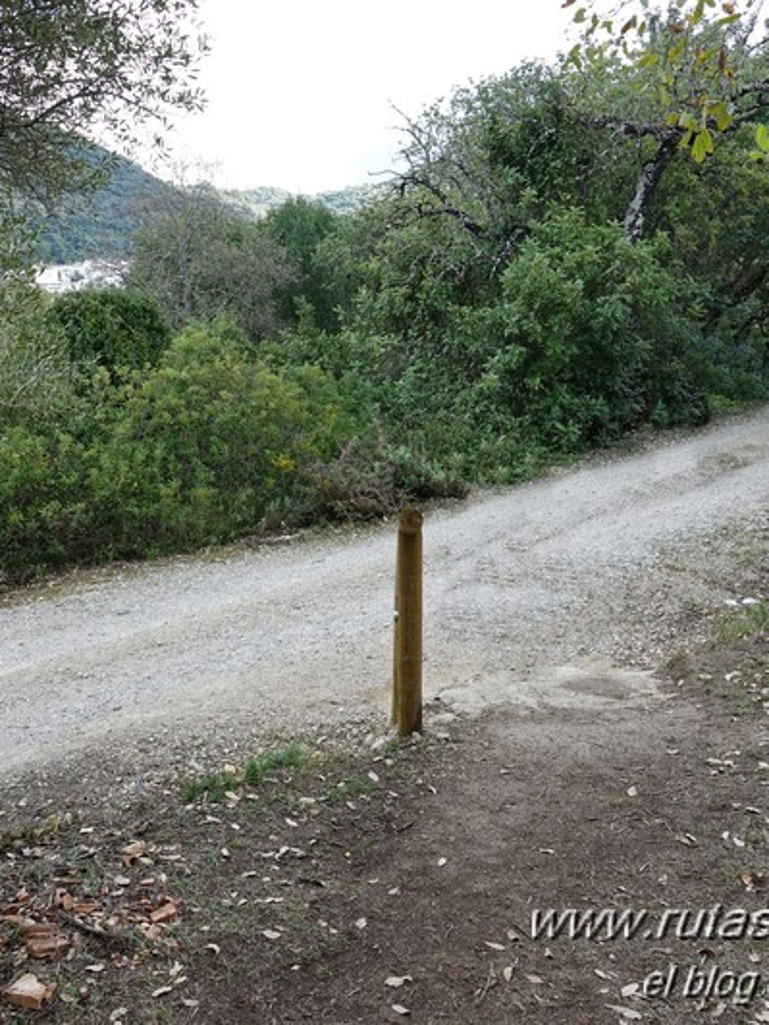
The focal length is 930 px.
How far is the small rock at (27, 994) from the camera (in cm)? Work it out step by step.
Edges: (3, 993), (52, 993)
Real size ≈ 16.6 cm
Apparent size = 52 − 3 = 49 px
Depth = focal length × real size ÷ apparent size = 930 × 16.6 ÷ 49 = 315.1 cm
